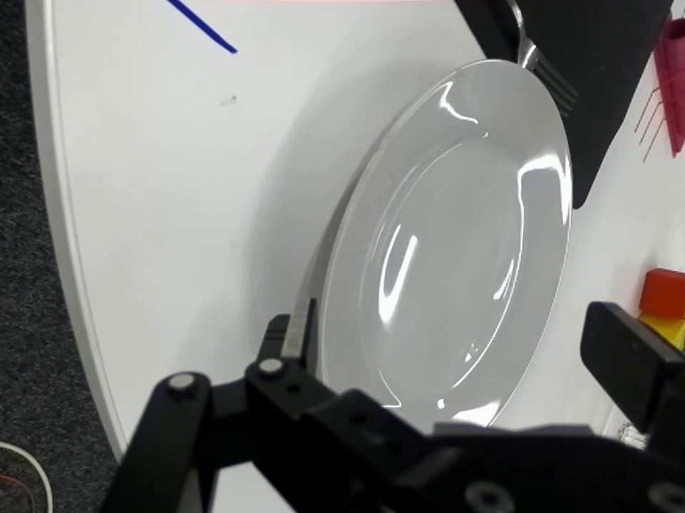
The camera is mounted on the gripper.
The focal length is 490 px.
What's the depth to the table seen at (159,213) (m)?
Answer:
0.172 m.
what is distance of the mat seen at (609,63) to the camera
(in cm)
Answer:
The depth is 38.2 cm.
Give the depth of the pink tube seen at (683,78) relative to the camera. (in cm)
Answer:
Close to 47.7 cm.
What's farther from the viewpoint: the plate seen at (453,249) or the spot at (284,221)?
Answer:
The plate seen at (453,249) lies farther out.
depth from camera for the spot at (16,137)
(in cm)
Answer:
About 74.6 cm from the camera.
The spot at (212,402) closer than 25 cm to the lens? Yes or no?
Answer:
Yes
